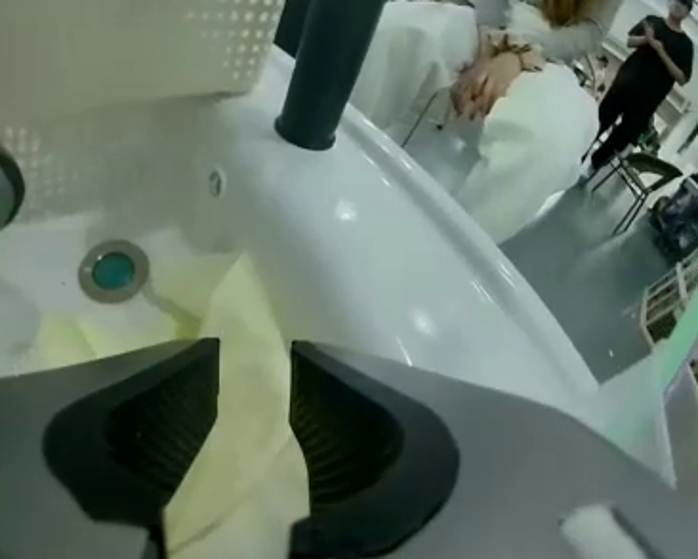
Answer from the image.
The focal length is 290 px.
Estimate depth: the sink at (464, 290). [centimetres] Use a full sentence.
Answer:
From where the picture was taken, the sink at (464, 290) is about 16.5 centimetres away.
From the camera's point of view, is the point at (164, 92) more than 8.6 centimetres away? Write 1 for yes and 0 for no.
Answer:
1
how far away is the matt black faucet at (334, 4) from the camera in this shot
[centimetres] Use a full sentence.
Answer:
From the lens, the matt black faucet at (334, 4) is about 10.3 centimetres away.
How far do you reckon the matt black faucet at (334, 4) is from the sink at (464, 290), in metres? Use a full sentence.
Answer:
Between the matt black faucet at (334, 4) and the sink at (464, 290), the distance is 0.164 metres.
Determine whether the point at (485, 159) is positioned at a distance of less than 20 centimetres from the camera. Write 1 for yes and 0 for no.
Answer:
0
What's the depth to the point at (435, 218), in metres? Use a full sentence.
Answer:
In camera coordinates, the point at (435, 218) has a depth of 0.183 metres.
